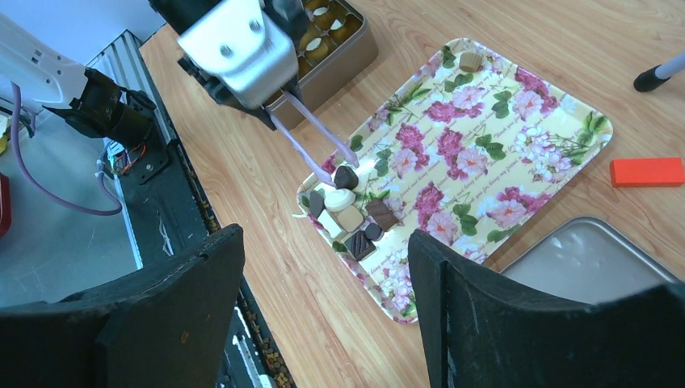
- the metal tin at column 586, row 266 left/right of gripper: right
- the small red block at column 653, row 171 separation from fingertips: 33.8 centimeters
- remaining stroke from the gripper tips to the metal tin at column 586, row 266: 7.0 centimeters
